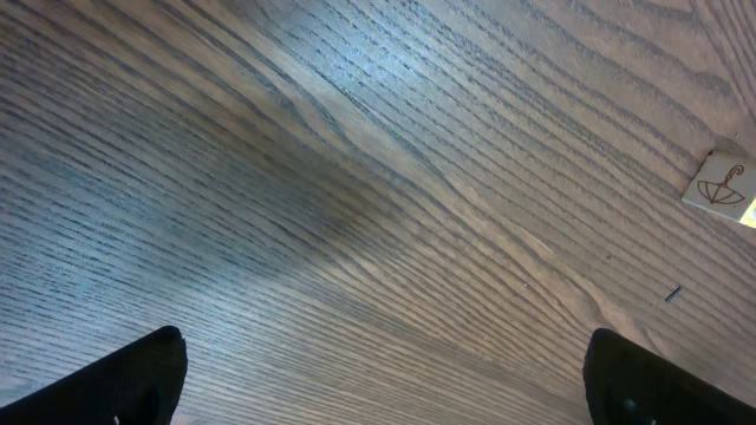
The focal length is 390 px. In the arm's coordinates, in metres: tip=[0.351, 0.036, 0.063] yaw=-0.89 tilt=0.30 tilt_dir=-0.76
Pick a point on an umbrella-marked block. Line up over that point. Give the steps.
Umbrella-marked block: at (717, 187)
Going straight down, the gripper lands at: (326, 224)
Error right in the picture ≈ 0.206 m
Error up in the picture ≈ 0.002 m
Picture right, in the arm's axes = (cos(yaw), sin(yaw)) = (cos(-0.89), sin(-0.89)) = (0.629, -0.777)
Picture up, in the arm's axes = (-sin(yaw), cos(yaw)) = (0.777, 0.629)
Move = error right × picture right + error up × picture up = 0.206 × (0.629, -0.777) + 0.002 × (0.777, 0.629) = (0.131, -0.159) m
New position = tip + move = (0.351, 0.036) + (0.131, -0.159) = (0.482, -0.123) m
Length of the move = √(0.131² + (-0.159)²) = 0.206 m
Lined up before the move (within 0.02 m)? 0.206 ≥ 0.02, so no
